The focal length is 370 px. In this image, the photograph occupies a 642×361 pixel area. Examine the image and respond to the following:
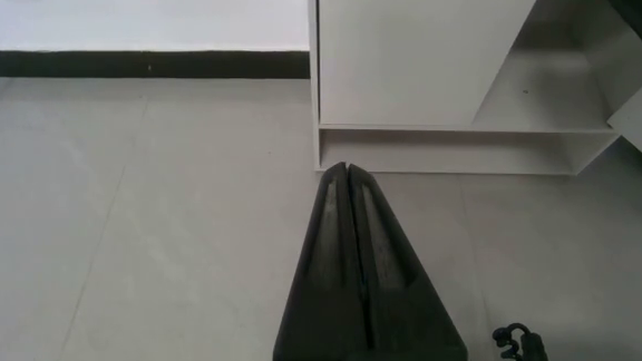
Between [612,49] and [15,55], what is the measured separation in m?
1.254

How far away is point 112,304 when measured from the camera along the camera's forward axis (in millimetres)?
629

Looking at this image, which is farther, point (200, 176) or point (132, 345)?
point (200, 176)

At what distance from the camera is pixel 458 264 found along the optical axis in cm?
67.5

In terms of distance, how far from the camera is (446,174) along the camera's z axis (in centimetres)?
76.8

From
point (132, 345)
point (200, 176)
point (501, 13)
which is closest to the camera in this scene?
point (501, 13)

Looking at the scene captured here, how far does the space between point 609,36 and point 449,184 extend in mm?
386

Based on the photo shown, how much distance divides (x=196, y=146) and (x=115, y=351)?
0.421m

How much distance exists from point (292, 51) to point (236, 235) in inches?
17.34

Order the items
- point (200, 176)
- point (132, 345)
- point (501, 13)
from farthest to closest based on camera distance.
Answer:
point (200, 176) → point (132, 345) → point (501, 13)

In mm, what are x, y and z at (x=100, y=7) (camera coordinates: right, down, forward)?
(-460, -361, 754)

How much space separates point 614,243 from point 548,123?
0.287 m

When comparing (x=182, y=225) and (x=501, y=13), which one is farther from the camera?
(x=182, y=225)

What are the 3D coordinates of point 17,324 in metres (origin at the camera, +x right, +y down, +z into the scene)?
(-0.530, 0.252, 0.610)

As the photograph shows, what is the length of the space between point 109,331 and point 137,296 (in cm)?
6.9

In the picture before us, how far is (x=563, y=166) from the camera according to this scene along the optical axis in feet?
2.501

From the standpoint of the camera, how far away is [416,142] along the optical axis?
0.770 metres

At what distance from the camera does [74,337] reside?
0.602m

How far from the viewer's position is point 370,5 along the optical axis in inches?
18.07

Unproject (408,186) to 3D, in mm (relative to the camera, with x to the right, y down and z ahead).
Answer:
(178, 13, 752)

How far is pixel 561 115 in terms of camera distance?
2.129ft

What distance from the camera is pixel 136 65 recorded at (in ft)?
2.821

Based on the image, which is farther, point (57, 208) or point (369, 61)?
point (57, 208)
